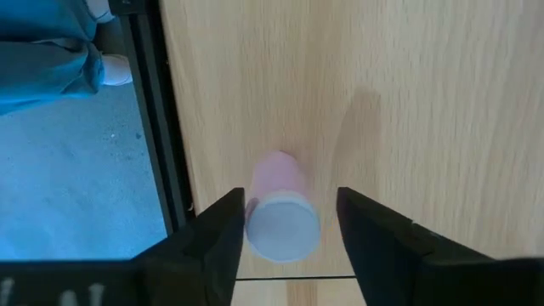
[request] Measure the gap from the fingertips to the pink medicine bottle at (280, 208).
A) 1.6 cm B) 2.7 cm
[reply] A)
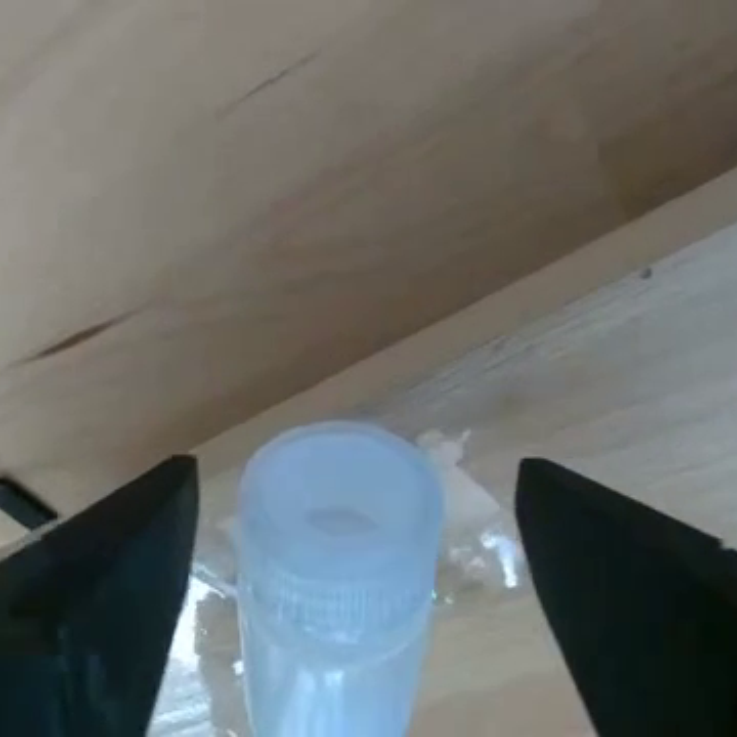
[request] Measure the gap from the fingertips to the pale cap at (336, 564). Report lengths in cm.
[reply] 1.6 cm
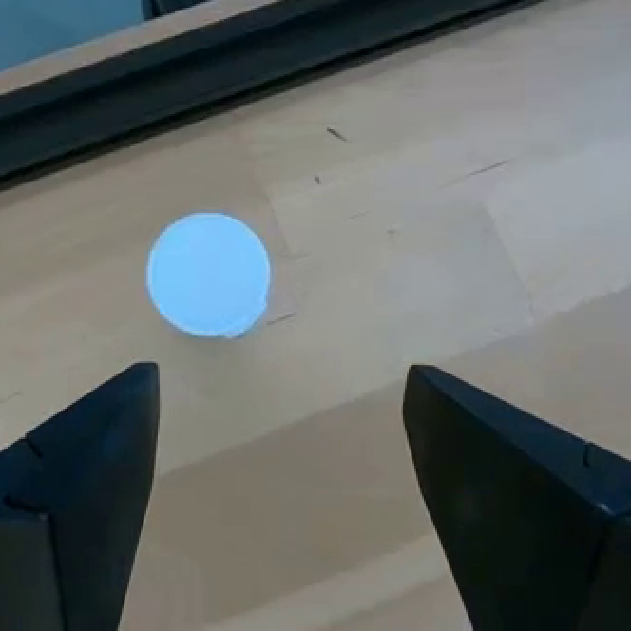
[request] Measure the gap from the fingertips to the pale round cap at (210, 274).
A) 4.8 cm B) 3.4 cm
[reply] B)
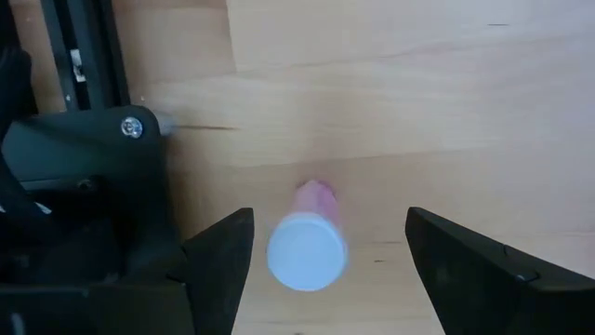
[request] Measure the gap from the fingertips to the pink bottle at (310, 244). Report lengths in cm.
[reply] 1.4 cm
